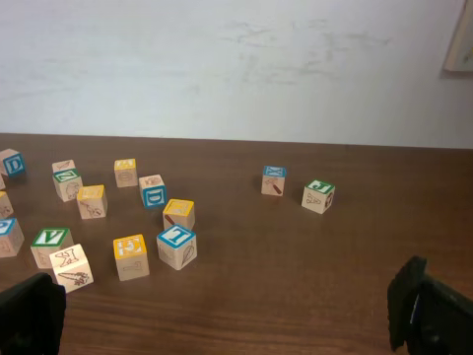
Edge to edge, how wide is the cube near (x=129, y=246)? 3.0 cm
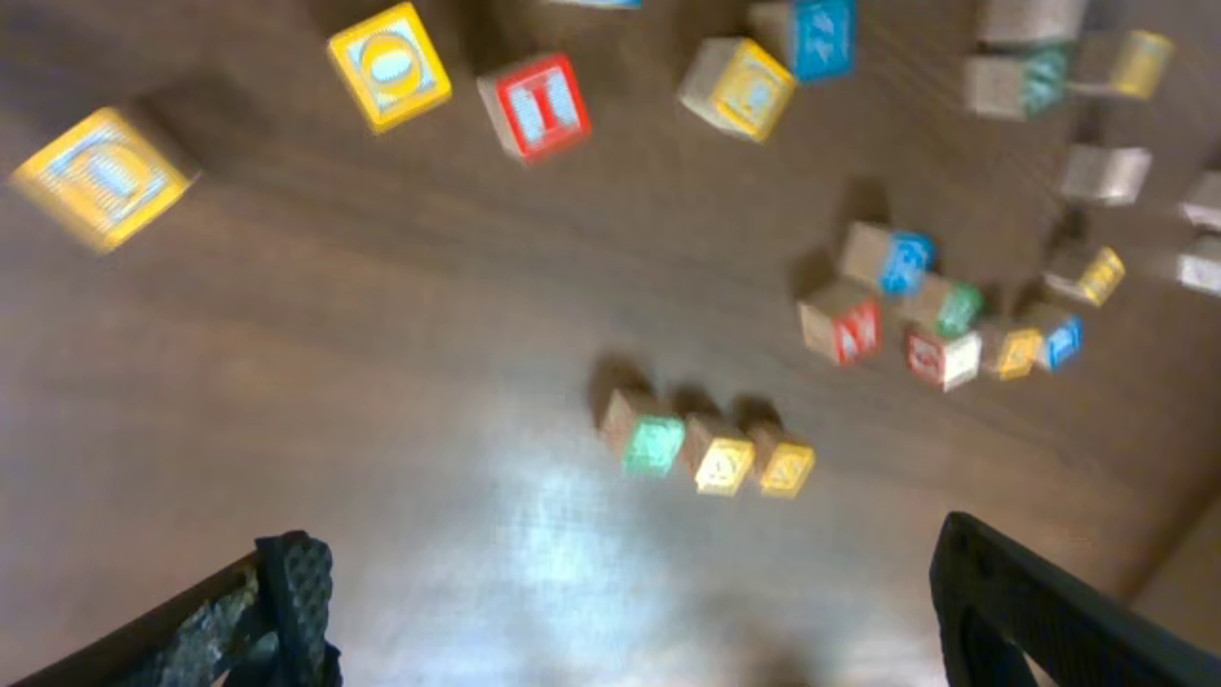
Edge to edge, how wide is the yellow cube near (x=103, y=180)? 3.5 cm
